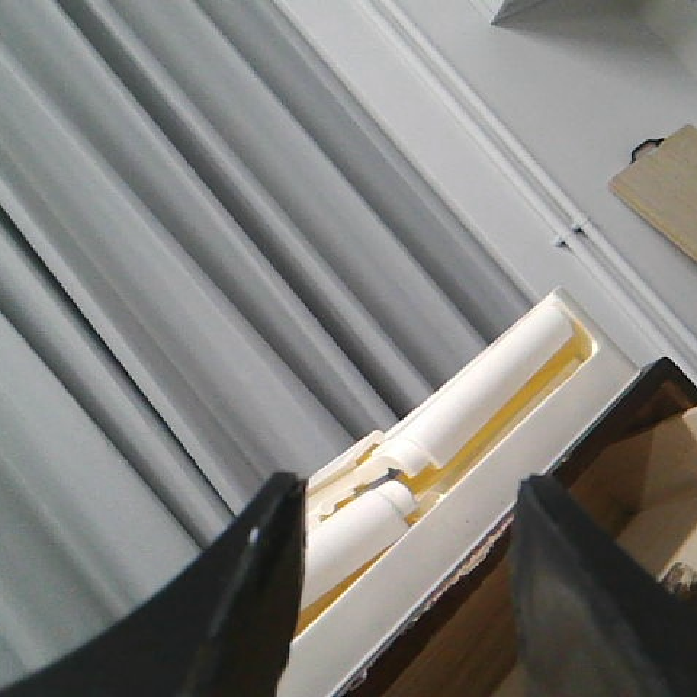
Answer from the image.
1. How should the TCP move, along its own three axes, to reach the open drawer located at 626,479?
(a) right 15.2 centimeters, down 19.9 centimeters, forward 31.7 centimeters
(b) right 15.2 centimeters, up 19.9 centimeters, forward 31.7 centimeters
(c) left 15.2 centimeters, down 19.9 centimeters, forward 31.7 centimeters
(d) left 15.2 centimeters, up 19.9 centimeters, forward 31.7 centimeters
a
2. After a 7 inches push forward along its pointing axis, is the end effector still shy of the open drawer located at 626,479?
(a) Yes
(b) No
a
